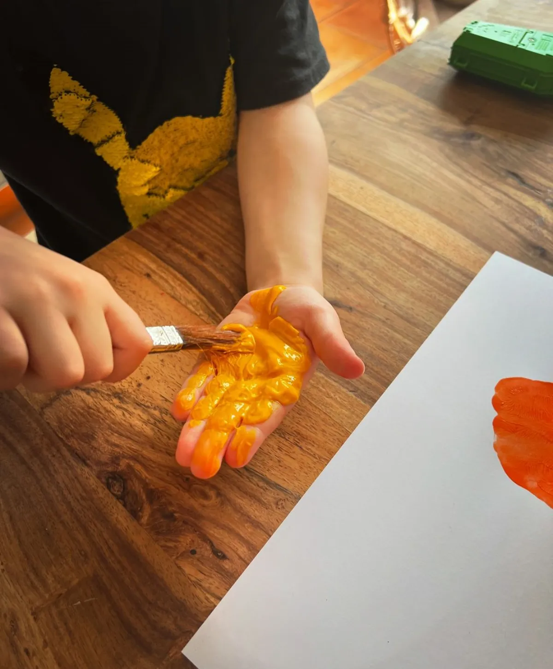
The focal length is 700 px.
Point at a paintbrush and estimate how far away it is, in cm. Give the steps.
Pixel: (191, 337)
Edges: (148, 334), (238, 338)
Span in pixels = √((238 - 148)² + (338 - 334)²) = 90 px
Actual span ≈ 5.3 cm
Depth = focal length · actual span / span in pixels = 700 · 5.3 / 90 = 41.2 cm
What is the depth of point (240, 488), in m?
0.396
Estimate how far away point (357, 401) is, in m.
0.432
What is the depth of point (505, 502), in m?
0.400
